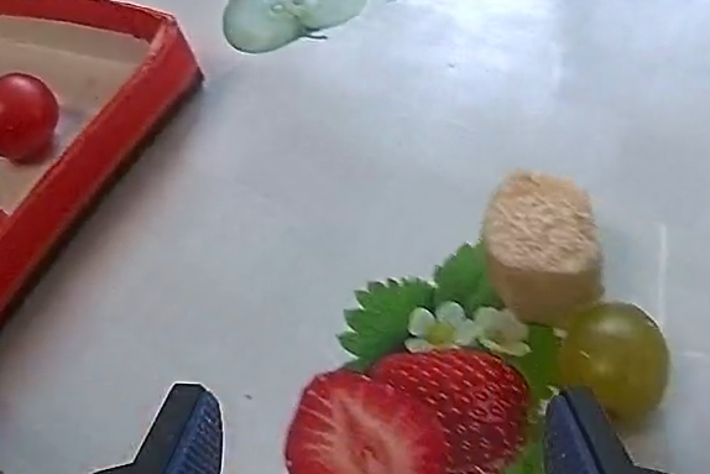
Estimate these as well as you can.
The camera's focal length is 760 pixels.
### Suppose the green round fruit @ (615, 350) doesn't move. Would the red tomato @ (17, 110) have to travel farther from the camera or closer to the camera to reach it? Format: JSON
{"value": "closer"}

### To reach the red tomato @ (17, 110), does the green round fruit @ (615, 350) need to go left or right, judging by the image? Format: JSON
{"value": "left"}

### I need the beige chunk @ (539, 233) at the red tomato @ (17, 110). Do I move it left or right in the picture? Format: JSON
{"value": "left"}

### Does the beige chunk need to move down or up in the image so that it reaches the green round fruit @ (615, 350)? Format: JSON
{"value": "down"}

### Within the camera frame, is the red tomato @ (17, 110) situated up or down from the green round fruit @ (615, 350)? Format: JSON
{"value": "up"}

